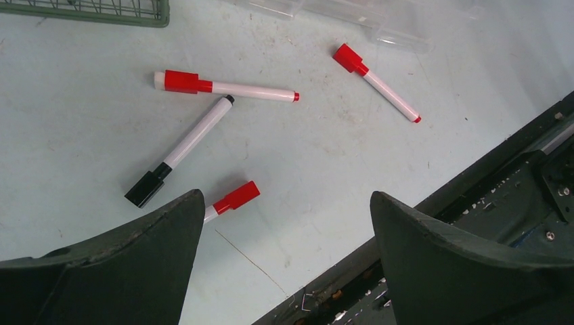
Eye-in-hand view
The point at column 389, row 127 lies at roughly 27.9 centimetres from the camera.
Looking through the camera, the point at column 153, row 284 is about 9.7 centimetres away.
In this photo, of the point at column 151, row 22 and the point at column 112, row 260, the more distant one is the point at column 151, row 22.
Looking through the camera, the point at column 440, row 153 is about 29.4 centimetres away.
The distance from the point at column 112, row 260 to the point at column 389, row 127 is 25.6 centimetres.
Seen from the camera, the point at column 517, row 291 lies at a depth of 5.4 centimetres.
In camera coordinates, the point at column 411, row 24 has a depth of 31.0 centimetres.
